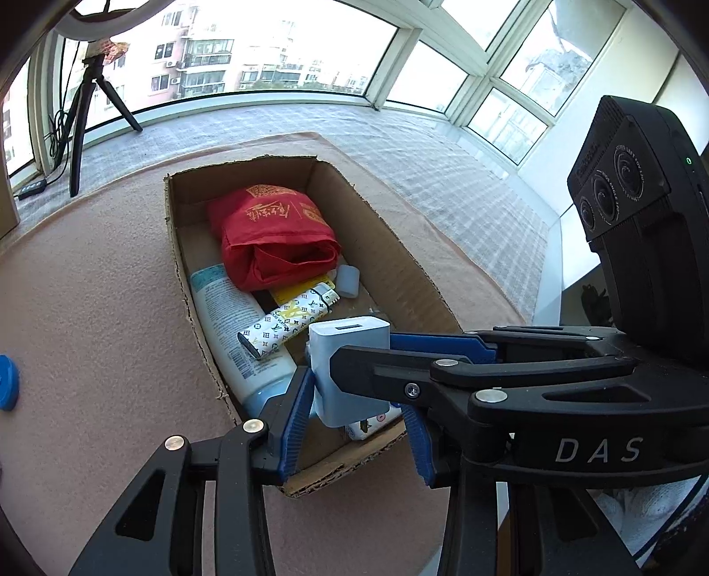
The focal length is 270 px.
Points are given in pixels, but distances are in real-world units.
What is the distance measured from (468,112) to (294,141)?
1.252 meters

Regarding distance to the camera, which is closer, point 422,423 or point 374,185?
point 422,423

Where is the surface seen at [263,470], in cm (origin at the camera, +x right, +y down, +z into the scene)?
(-2.6, 4.7, 6.2)

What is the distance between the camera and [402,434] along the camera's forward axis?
0.138 m

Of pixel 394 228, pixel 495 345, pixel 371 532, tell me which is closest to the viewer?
pixel 495 345

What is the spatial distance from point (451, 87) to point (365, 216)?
1.304 metres

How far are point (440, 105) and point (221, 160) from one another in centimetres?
125.9

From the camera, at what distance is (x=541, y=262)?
21.34 inches

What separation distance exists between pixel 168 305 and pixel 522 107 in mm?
1633

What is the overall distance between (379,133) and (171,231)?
59.5cm

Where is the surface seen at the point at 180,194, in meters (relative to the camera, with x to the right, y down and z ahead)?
(-0.162, -0.099, 0.199)

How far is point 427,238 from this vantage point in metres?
0.373

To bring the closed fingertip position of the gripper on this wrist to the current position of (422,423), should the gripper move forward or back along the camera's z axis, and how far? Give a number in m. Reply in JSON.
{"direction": "back", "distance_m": 0.053}

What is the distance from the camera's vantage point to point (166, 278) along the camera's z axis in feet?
0.651

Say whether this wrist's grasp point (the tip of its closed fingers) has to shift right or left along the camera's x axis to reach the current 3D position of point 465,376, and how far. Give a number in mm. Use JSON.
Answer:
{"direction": "right", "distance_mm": 28}

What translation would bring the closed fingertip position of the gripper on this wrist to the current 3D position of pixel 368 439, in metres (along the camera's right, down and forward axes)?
(0.009, 0.056, 0.033)

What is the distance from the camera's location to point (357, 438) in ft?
0.537

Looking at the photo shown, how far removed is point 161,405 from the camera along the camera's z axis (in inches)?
5.79

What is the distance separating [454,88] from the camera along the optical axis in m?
1.002

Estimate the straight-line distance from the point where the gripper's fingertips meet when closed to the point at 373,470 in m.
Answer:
0.106

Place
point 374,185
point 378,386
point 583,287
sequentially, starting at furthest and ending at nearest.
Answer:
1. point 583,287
2. point 374,185
3. point 378,386

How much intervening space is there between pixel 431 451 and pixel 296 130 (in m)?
0.544

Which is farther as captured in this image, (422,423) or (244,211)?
(244,211)

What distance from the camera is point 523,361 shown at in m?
0.108

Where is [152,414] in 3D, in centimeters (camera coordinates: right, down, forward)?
(-14.3, 7.9, 14.0)

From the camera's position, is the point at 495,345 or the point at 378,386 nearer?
the point at 378,386

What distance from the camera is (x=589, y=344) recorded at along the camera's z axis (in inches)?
3.24
